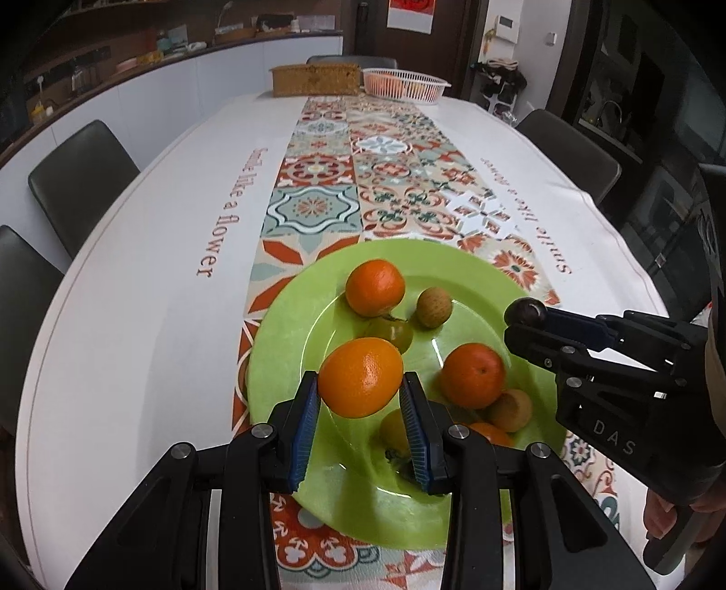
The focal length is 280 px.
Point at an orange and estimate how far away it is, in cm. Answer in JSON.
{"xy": [359, 377], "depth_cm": 10.5}
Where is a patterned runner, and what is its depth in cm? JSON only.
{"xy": [369, 169], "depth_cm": 34.3}
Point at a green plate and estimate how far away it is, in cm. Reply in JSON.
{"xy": [351, 488], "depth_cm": 12.7}
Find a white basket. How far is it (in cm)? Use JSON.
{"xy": [399, 85], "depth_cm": 59.8}
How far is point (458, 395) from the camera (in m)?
0.149
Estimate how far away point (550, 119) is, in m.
0.495
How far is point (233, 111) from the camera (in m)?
0.548
